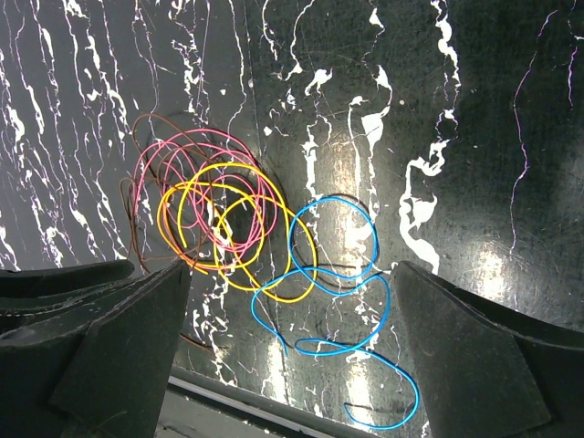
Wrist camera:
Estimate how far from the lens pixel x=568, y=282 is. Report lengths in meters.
0.201 m
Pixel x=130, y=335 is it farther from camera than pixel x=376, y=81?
No
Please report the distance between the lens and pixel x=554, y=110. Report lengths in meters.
0.182 m
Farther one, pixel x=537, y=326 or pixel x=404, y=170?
Pixel x=404, y=170
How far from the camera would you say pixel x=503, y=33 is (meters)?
0.183 m
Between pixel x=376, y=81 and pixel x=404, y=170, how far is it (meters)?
0.058 m
